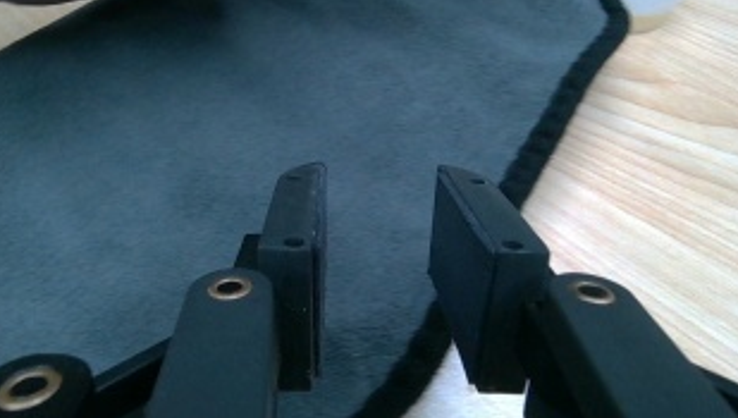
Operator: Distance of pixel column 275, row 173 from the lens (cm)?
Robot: around 17.0 centimeters
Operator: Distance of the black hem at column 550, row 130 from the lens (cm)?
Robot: around 18.4 centimeters
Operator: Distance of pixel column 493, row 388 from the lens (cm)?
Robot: around 8.6 centimeters
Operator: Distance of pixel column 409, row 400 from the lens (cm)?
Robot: around 13.2 centimeters
